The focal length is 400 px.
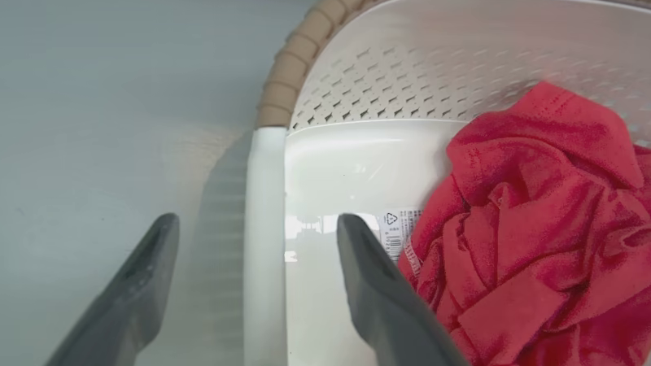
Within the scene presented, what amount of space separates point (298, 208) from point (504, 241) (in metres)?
0.120

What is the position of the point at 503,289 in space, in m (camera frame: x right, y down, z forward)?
(0.091, 0.056, 0.217)

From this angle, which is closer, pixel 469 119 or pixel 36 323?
pixel 36 323

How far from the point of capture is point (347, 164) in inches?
11.13

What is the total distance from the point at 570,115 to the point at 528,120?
20mm

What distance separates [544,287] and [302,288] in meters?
0.134

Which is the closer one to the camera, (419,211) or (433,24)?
(433,24)

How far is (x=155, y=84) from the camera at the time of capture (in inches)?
10.07

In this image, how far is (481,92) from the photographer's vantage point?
0.256m

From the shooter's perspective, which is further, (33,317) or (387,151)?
(387,151)

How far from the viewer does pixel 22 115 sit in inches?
8.69

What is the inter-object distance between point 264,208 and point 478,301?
170 mm

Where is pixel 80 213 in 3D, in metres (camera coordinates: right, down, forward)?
(-0.152, 0.018, 0.227)

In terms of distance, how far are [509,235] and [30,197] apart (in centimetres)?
28.0

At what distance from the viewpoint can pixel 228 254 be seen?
259mm

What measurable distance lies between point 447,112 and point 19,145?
274mm

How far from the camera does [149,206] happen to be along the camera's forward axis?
0.244 m

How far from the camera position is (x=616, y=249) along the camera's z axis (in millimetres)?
205

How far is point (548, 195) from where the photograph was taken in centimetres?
23.1

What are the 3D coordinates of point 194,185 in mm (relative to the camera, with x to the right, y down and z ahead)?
(-86, 2, 256)

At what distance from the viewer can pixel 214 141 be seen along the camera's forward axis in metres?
0.264
